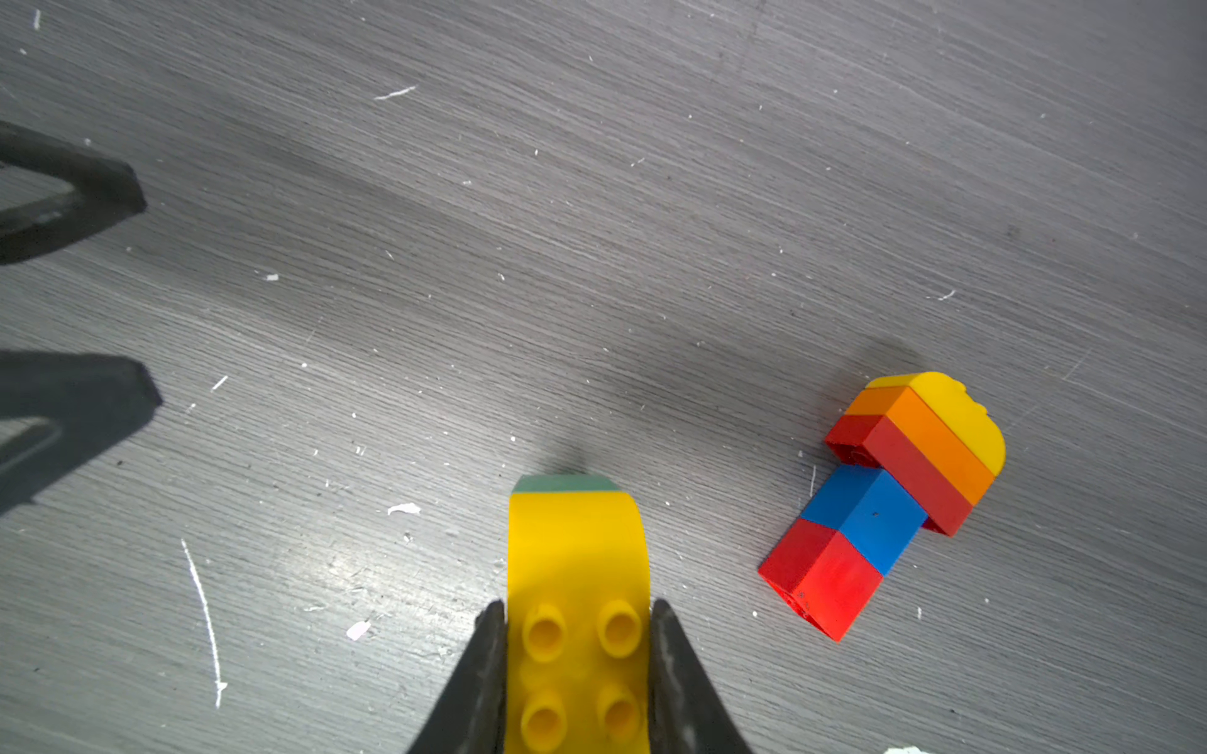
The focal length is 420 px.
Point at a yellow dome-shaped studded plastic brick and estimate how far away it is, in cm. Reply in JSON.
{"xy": [965, 417], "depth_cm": 20.9}
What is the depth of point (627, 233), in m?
0.24
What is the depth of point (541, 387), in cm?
22.9
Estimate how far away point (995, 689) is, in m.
0.24
